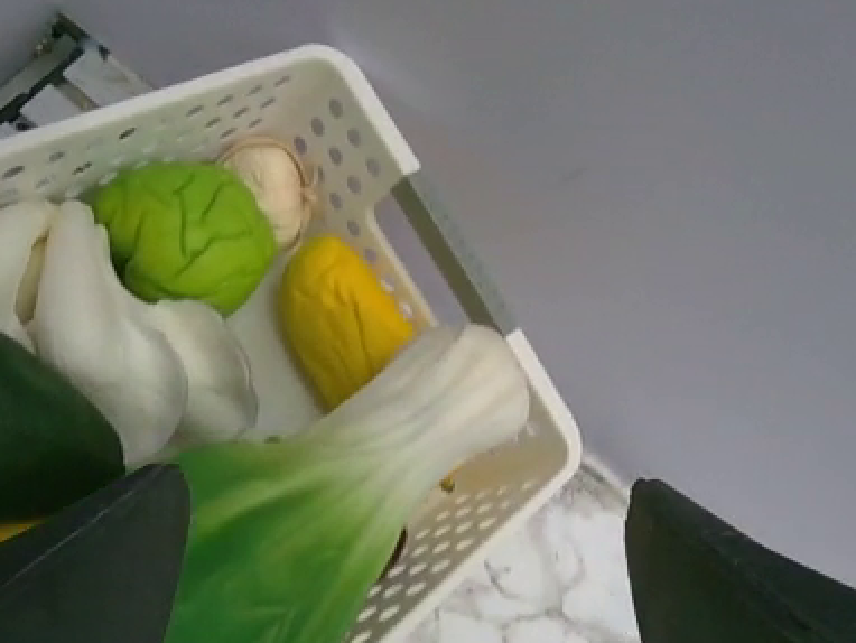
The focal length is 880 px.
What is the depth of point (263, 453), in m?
0.267
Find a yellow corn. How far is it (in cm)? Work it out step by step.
Position in the image: (341, 314)
Edges: (289, 353), (378, 278)
Span in pixels = sqrt((378 - 289)**2 + (353 - 278)**2) = 116 px
Real span ~ 5.2 cm
Depth = focal length * real span / span in pixels = 880 * 5.2 / 116 = 39.4 cm
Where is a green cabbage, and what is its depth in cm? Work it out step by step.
Position in the image: (180, 231)
Edges: (156, 162), (223, 314)
Span in pixels = sqrt((223 - 156)**2 + (314 - 162)**2) = 166 px
Real span ~ 6.2 cm
Depth = focal length * real span / span in pixels = 880 * 6.2 / 166 = 32.9 cm
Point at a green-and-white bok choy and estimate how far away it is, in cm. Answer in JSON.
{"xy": [296, 516], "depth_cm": 25.5}
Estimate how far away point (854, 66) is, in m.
0.277
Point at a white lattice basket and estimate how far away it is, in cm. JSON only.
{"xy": [456, 281], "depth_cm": 37.9}
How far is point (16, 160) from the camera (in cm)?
28.4
